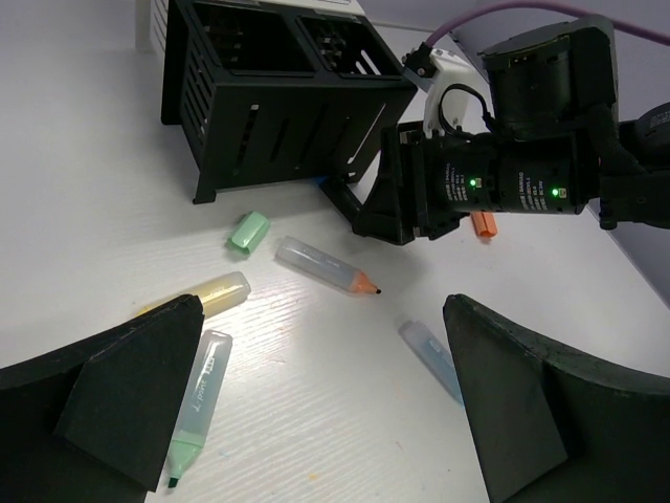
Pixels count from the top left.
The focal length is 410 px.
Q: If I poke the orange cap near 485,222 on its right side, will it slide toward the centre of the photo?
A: Yes
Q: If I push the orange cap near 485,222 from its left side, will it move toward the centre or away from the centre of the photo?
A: Away from the centre
